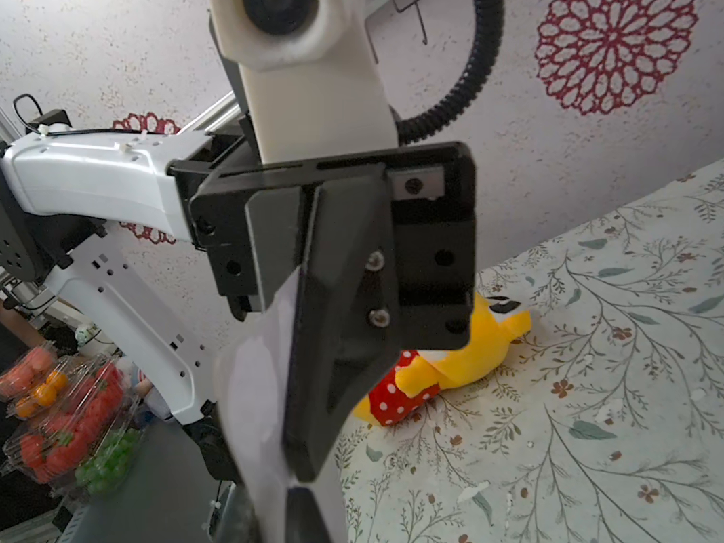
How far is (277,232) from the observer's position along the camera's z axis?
14.2 centimetres

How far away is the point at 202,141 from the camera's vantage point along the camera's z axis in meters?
0.281

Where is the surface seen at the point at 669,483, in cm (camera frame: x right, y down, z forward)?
(20.4, 13.5, 36.6)

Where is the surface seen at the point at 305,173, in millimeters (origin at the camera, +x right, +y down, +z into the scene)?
(-20, -31, 153)

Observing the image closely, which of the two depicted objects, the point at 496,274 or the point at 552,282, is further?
the point at 496,274

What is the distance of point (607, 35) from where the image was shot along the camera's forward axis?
0.621 m

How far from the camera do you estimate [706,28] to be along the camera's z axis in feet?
2.042

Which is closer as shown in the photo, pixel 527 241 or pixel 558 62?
pixel 558 62

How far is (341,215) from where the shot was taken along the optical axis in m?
0.132

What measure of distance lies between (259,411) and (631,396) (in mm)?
413

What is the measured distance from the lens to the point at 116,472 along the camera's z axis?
70.6 centimetres

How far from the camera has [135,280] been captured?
0.409 m

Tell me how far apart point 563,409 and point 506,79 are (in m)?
0.397

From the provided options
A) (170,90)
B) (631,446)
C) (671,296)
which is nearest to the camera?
(631,446)

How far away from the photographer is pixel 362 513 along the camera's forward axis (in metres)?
0.456

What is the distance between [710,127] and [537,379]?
1.383 ft

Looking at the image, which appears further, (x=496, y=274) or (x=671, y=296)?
(x=496, y=274)

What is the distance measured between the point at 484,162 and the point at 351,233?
23.59 inches

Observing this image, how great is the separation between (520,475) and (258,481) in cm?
38.0

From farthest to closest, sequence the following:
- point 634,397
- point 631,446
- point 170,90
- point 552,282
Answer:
point 170,90 → point 552,282 → point 634,397 → point 631,446

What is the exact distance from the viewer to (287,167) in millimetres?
163

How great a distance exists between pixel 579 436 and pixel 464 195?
331 mm

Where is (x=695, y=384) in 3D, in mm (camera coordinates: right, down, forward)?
(250, 81, 415)
